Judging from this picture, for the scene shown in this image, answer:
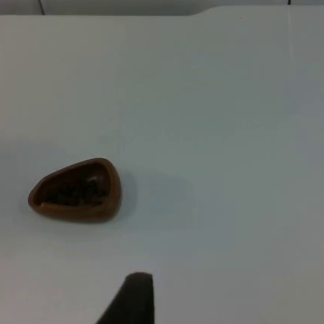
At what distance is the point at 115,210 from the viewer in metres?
0.469

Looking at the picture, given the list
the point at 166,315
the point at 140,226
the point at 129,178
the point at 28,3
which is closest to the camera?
the point at 166,315

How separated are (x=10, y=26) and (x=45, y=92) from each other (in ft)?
0.601

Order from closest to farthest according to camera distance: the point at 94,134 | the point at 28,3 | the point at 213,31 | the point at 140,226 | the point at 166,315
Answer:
the point at 166,315, the point at 140,226, the point at 94,134, the point at 213,31, the point at 28,3

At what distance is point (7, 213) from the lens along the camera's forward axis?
49.1 centimetres

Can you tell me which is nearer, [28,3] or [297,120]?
[297,120]

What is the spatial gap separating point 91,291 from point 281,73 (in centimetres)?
37.5

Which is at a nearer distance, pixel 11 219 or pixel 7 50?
pixel 11 219

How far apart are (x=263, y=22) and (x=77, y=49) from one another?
0.906 feet

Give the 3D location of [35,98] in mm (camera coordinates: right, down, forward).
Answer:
(-165, -84, 617)

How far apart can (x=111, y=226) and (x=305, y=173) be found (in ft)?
0.703

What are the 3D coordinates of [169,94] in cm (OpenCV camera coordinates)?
(0.9, -8.8, 60.1)

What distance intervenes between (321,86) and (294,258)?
0.845 feet

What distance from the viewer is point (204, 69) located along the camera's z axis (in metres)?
0.630

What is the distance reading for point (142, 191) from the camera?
497mm

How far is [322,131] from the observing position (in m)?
0.535

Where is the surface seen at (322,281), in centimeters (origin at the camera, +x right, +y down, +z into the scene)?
(14.4, 10.7, 41.0)

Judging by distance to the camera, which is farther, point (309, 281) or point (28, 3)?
point (28, 3)

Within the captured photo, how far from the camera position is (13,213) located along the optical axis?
49.1cm

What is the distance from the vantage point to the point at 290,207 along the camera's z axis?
0.466 m

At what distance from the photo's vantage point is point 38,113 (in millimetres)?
596

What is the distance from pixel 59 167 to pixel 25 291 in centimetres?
15.3

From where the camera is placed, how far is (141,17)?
0.728 m
